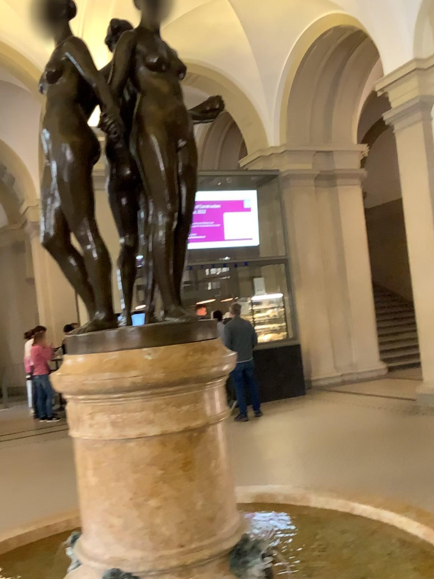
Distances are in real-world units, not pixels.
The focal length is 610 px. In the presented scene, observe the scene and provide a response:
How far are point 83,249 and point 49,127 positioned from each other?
1.11 ft

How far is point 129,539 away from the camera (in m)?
1.55

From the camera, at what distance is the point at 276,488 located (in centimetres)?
258

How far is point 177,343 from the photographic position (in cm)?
160

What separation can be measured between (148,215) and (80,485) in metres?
0.75

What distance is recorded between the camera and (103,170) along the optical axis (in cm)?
173

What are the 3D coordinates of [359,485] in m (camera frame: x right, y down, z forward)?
(0.59, 0.81, 2.48)

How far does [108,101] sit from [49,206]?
333 millimetres

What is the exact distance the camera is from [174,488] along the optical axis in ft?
5.12

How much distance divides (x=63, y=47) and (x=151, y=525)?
1.31 m

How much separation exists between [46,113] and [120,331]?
0.62 metres

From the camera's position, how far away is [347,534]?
2.14 meters

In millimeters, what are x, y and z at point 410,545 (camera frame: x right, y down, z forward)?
(630, 833, 1951)

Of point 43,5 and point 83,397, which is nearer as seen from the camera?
point 83,397

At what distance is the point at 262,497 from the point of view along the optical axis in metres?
2.55

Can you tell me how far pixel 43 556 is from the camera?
2.39 meters

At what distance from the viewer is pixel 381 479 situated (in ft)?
8.74

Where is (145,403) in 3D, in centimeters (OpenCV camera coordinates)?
(-18, 29, 156)

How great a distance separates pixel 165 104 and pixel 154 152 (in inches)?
5.7
